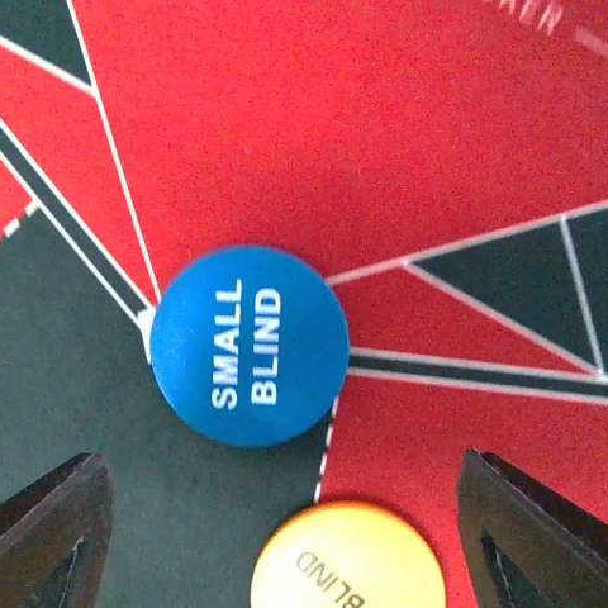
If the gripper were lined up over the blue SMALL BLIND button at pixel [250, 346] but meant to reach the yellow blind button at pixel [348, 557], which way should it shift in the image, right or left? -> right
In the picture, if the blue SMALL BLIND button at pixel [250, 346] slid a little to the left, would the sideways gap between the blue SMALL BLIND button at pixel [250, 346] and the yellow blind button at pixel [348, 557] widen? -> yes
